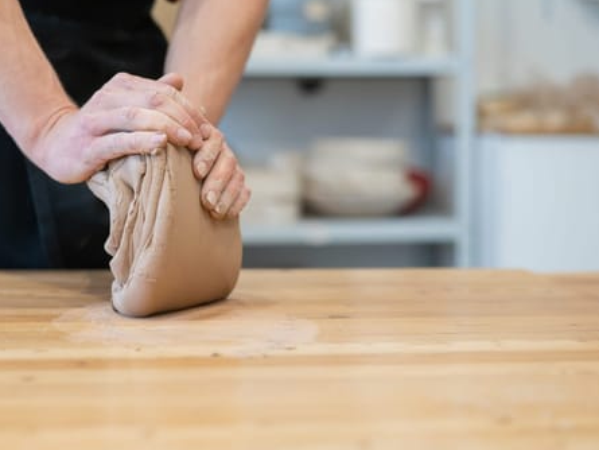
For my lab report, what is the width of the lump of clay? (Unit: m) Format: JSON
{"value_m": 0.14}
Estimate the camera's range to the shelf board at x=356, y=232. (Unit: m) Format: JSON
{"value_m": 3.11}
